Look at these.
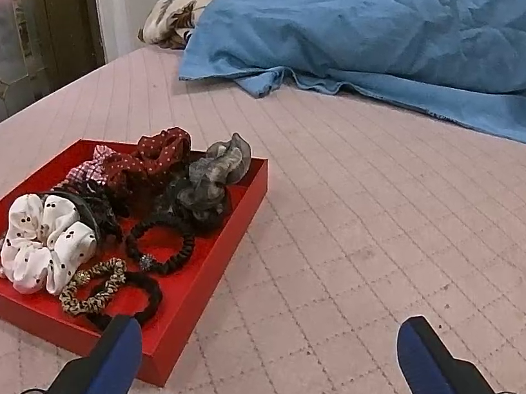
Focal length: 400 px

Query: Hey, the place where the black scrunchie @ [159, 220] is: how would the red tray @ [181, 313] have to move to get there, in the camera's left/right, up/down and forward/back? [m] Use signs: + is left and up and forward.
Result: 0.036, 0.056, 0.085
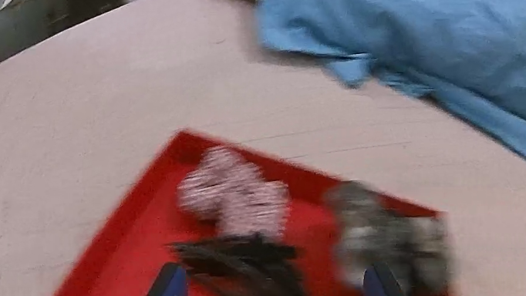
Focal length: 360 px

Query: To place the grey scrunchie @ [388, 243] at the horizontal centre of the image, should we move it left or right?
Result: left
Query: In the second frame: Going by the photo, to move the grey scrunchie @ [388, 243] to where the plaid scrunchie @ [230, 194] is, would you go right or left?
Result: left
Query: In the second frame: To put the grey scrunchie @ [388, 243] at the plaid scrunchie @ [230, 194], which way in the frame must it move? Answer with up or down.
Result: up
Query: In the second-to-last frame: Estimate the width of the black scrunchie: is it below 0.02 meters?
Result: No
